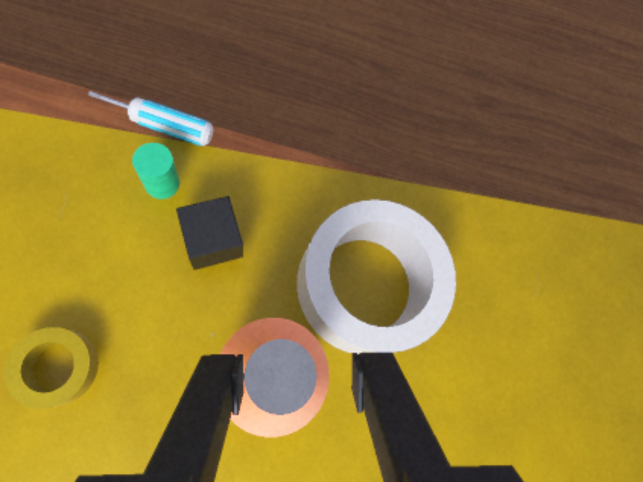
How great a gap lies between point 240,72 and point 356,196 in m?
1.010

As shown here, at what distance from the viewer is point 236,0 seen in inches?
51.63

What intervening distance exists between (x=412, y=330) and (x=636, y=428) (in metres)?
0.221

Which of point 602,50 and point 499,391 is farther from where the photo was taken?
point 602,50

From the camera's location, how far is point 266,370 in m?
0.180

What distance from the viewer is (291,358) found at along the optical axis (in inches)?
7.20

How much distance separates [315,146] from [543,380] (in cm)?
95.9

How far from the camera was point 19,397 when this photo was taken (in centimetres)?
27.3

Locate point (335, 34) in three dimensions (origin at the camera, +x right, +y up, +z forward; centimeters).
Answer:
(4.0, 63.1, 134.0)

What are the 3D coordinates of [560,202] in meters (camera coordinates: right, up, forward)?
(0.701, 0.112, 1.308)

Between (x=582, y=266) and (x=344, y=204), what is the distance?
8.69 inches

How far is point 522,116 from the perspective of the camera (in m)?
1.375

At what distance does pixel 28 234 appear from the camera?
12.57 inches

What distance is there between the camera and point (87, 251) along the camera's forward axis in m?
0.323

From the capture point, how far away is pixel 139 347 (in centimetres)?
31.1

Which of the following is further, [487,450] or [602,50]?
[602,50]

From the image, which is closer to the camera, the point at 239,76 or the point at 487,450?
the point at 487,450
